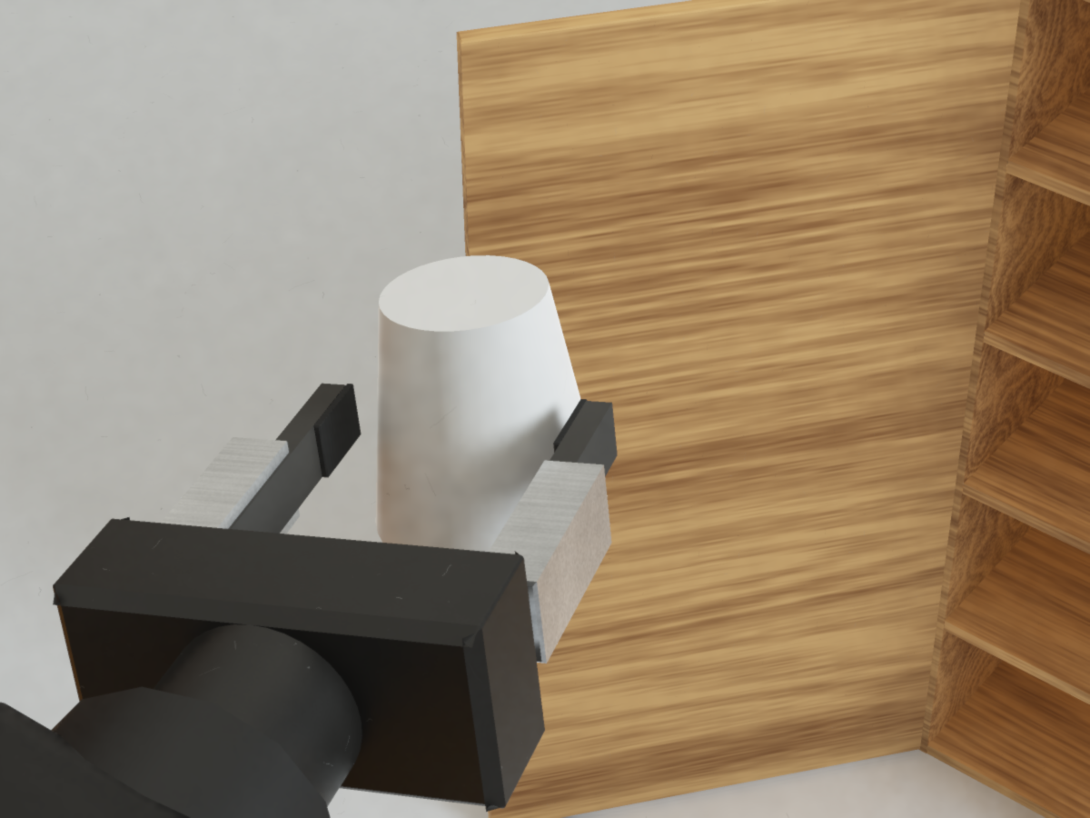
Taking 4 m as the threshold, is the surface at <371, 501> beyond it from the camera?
no
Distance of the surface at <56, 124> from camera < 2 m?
no
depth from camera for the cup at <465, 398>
0.747 m
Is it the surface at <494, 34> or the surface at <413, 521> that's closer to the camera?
the surface at <413, 521>
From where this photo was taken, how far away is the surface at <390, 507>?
0.778 m
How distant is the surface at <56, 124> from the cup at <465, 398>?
2.099 m
